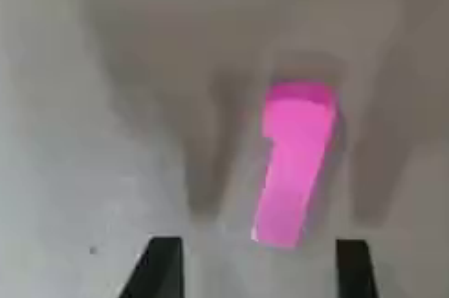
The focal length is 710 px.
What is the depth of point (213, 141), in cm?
16.9
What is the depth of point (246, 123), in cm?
16.8
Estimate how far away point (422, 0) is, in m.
0.16
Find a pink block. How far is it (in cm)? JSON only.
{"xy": [301, 108], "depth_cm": 15.6}
